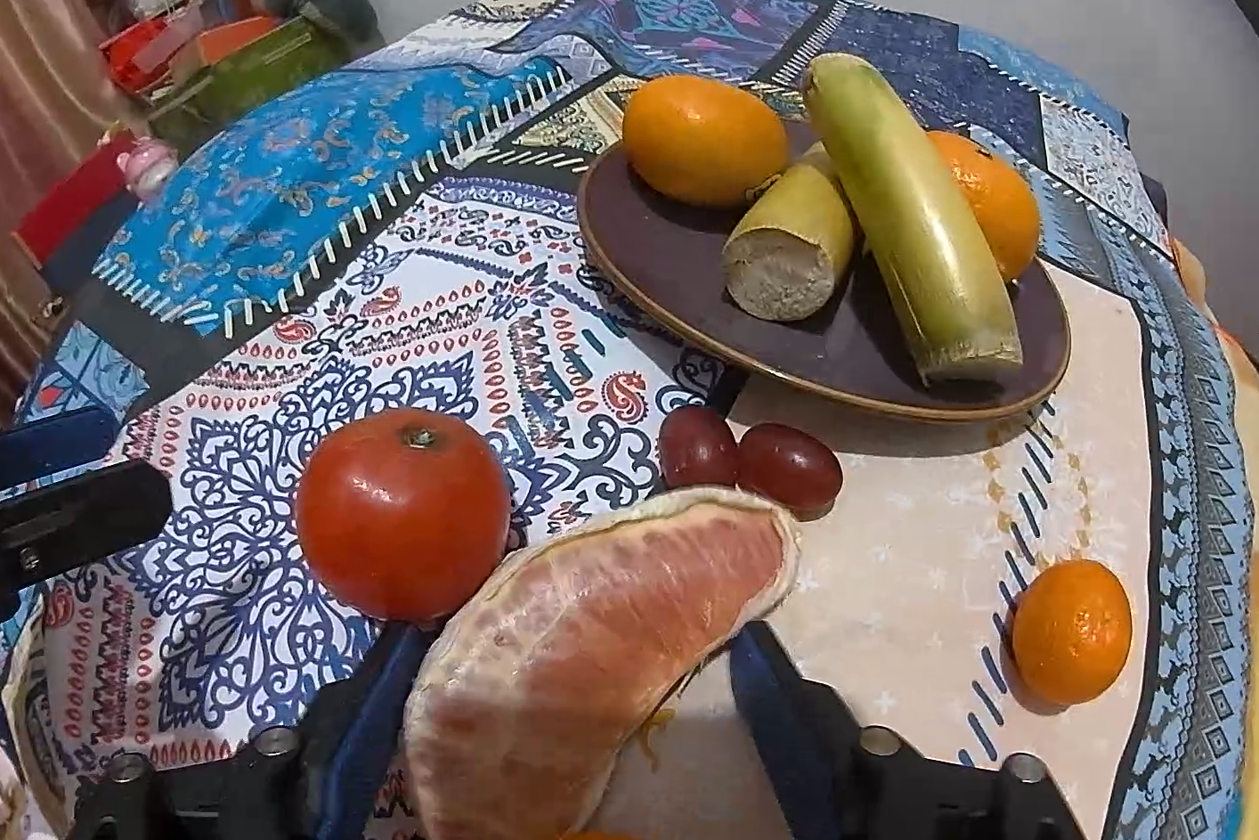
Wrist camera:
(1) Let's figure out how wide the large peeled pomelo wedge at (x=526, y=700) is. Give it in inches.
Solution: 1.6 in
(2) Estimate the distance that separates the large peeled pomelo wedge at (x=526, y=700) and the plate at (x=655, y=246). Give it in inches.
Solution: 5.9 in
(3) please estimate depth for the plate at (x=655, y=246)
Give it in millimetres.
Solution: 174 mm
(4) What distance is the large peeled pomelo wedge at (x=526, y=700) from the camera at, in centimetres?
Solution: 9.4 cm
